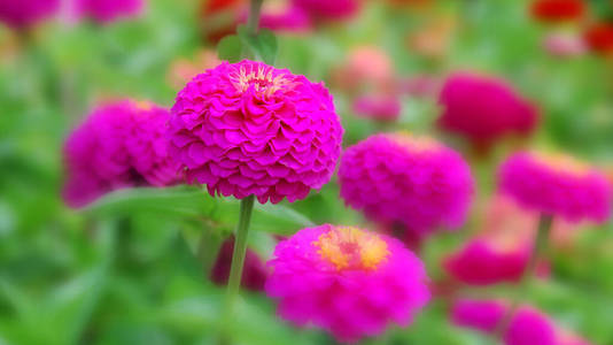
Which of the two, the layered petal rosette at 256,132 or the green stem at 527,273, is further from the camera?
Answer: the green stem
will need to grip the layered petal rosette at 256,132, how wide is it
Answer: 0.076 m
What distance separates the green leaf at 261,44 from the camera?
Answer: 0.553 m
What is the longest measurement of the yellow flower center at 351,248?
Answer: 0.035 m
